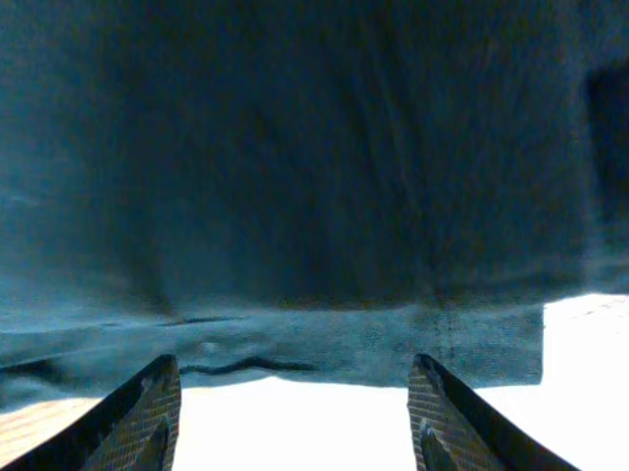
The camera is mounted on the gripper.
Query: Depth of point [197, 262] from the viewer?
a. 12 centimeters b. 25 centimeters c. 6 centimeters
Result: a
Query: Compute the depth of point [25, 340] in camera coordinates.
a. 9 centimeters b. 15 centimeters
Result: b
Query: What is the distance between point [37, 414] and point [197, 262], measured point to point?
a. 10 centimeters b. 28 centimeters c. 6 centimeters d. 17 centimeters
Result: a
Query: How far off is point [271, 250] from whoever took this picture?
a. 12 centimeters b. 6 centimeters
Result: a
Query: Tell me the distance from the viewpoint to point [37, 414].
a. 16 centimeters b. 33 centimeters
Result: a
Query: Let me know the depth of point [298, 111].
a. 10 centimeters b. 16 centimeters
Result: a
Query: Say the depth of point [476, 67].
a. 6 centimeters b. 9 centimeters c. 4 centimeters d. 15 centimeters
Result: b
